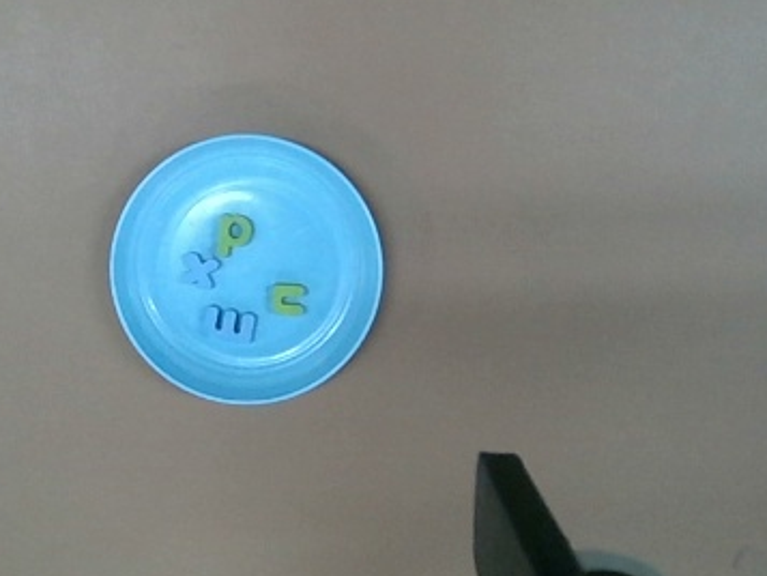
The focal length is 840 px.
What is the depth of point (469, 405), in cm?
64.0
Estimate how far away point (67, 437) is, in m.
0.64
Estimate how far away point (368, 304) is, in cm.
61.2
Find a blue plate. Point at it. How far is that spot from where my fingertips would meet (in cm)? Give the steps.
Where the fingertips would meet: at (229, 500), depth ≈ 16.4 cm
Blue plate: at (248, 263), depth ≈ 63.0 cm
Forward = object depth - fingertip depth = 63.0 - 16.4 = 46.6 cm
Right of the fingertips ≈ -1.5 cm
Down from the fingertips ≈ -0.4 cm
Distance = sqrt(forward^2 + right^2 + down^2) = sqrt(46.6^2 + (-1.5)^2 + (-0.4)^2) = 46.6 cm
